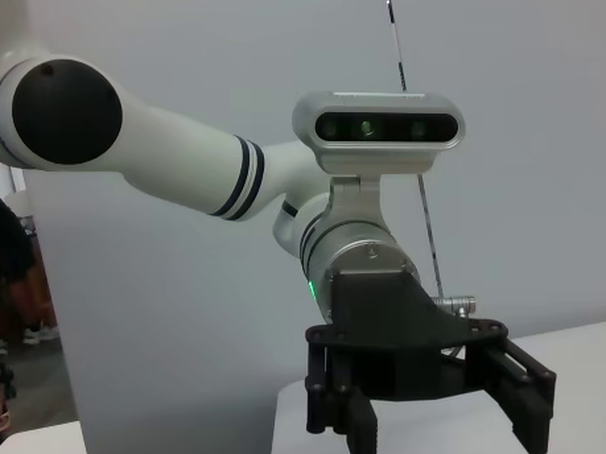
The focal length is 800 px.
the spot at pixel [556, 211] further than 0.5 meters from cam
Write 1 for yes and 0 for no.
1
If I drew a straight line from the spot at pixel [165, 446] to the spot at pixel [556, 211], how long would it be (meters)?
Roughly 0.486 meters.
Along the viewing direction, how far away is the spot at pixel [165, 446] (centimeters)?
Roughly 88.0 centimeters.
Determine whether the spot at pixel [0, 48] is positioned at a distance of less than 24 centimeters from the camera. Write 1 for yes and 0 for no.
0
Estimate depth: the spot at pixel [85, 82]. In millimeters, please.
Roughly 453 millimeters.
